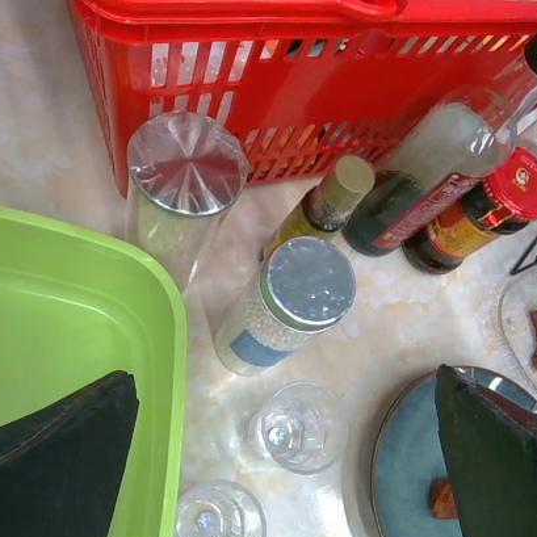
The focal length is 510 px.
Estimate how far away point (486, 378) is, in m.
0.473
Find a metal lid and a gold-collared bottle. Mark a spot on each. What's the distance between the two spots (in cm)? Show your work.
Metal lid: at (187, 163), depth ≈ 29.2 cm
Gold-collared bottle: at (321, 215), depth ≈ 35.8 cm
Offset in the image plane ≈ 8.3 cm
Depth offset = 35.8 − 29.2 = 6.6 cm
Straight-line distance = √(offset in the image plane² + depth offset²) = √(8.3² + 6.6²) = 10.6 cm
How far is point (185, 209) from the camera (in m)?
0.285
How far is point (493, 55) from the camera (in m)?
0.353
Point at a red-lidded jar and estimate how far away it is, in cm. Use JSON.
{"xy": [514, 197], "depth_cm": 39.3}
